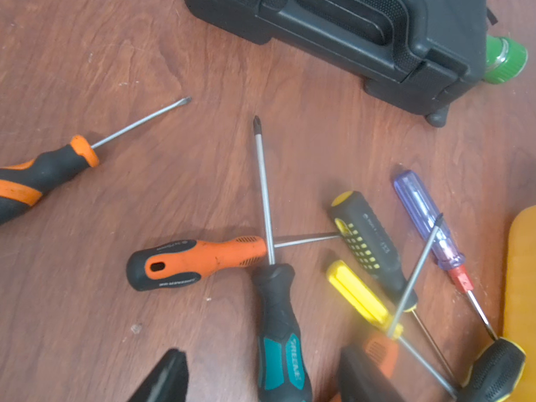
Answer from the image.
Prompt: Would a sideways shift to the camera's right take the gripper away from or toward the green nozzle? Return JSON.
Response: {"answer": "toward"}

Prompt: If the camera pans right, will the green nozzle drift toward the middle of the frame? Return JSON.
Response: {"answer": "yes"}

